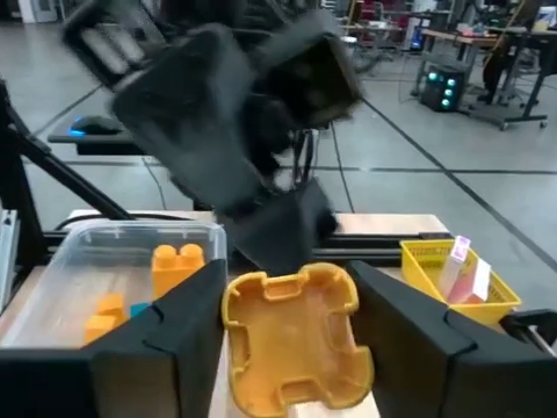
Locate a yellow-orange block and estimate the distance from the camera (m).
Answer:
(294, 340), 0.091 m

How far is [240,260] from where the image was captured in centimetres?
63.9

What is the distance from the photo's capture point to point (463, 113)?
4844 mm

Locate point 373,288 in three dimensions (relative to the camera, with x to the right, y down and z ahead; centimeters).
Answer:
(2.1, 1.8, 8.8)

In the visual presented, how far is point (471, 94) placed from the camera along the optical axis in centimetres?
503.5

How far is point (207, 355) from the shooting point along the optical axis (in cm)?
7.9

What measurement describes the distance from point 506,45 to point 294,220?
5.342 meters

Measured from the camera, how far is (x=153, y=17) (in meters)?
0.165

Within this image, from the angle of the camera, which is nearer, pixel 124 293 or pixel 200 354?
pixel 200 354

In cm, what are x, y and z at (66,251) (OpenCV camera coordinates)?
(-24.0, 4.8, 40.9)

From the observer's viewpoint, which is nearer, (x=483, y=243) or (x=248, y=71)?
(x=248, y=71)

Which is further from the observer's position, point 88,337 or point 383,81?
point 383,81

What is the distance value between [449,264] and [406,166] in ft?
9.686

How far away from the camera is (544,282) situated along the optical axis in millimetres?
2101

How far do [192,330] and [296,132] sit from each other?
0.173 metres

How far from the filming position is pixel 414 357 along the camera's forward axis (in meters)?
0.071

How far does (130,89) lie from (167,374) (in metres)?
0.130

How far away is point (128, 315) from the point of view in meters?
0.519
